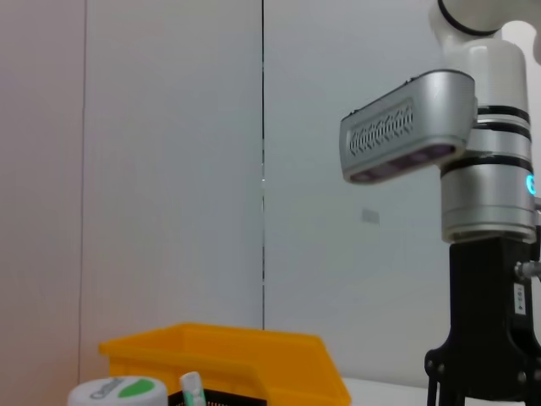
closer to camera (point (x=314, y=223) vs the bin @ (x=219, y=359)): bin @ (x=219, y=359)
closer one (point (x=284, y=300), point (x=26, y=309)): point (x=26, y=309)
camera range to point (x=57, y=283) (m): 0.55
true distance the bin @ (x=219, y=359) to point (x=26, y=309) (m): 0.21
